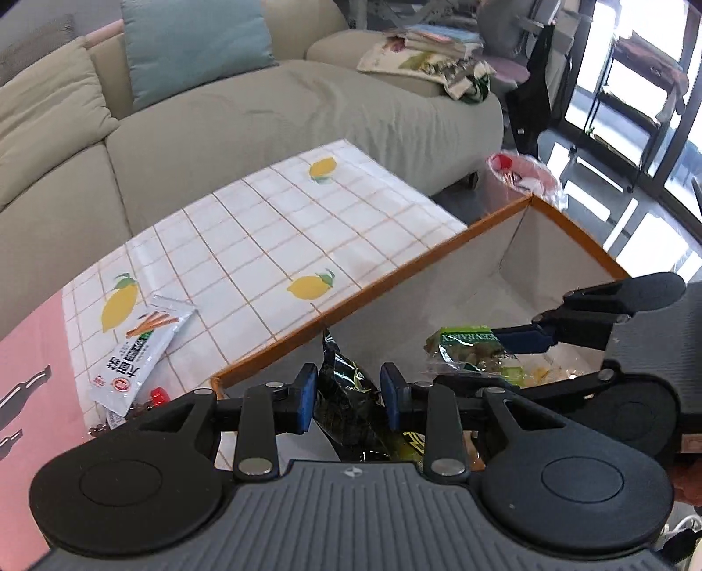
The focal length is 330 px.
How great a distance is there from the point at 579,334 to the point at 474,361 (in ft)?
0.212

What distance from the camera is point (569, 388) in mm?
103

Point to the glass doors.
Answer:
(632, 110)

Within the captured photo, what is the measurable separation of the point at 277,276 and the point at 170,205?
0.794 feet

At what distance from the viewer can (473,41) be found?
2.288ft

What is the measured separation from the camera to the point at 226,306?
1.019ft

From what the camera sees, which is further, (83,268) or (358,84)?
(358,84)

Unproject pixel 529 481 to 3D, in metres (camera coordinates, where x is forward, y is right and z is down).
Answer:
(0.050, 0.035, 0.037)

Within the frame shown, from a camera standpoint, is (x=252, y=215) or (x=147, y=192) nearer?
(x=252, y=215)

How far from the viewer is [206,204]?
41.1 centimetres

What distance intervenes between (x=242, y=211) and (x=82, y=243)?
0.279 meters

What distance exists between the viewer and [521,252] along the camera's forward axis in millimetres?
297

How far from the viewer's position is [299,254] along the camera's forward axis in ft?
1.157

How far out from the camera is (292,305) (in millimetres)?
313

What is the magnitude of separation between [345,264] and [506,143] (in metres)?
1.058

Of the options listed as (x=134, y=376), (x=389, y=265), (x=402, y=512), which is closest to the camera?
(x=402, y=512)

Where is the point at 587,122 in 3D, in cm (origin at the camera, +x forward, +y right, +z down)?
(136.6, 138.7, -101.5)

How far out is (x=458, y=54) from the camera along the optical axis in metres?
0.698
